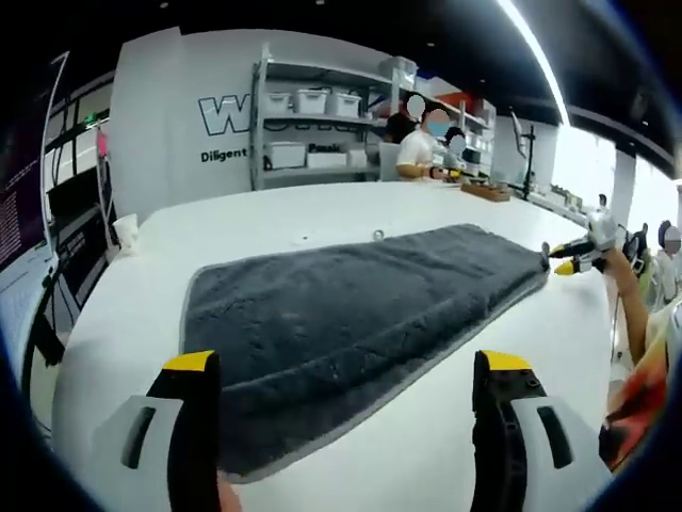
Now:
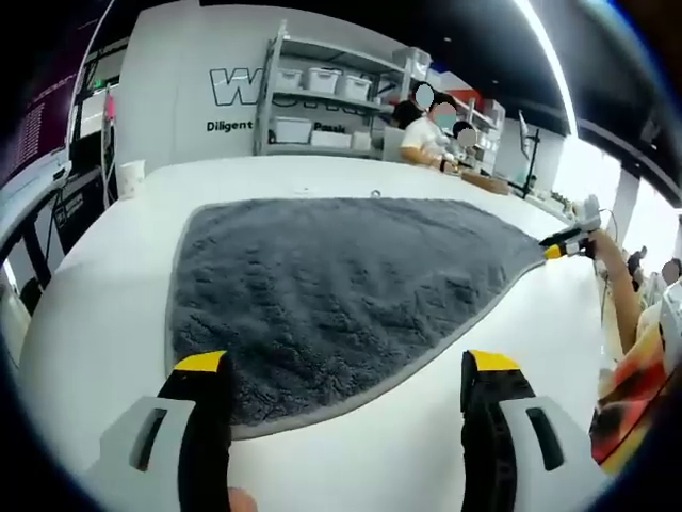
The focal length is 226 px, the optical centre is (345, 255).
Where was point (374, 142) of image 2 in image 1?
[370, 158]
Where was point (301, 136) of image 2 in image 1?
[296, 159]
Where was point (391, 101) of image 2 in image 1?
[383, 115]
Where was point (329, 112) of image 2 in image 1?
[322, 132]
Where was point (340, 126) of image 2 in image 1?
[334, 145]
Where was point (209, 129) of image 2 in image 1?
[204, 160]
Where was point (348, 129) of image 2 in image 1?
[343, 147]
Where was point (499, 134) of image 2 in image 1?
[492, 134]
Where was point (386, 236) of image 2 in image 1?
[392, 294]
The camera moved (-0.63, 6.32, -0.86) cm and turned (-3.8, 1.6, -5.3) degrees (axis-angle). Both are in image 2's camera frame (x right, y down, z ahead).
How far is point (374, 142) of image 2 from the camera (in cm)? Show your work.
In image 1: (370, 158)
Lens distortion: too large to triangulate
Depth ≈ 278.6 cm
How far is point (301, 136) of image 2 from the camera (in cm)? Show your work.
In image 1: (296, 159)
Lens distortion: too large to triangulate
Depth ≈ 209.4 cm
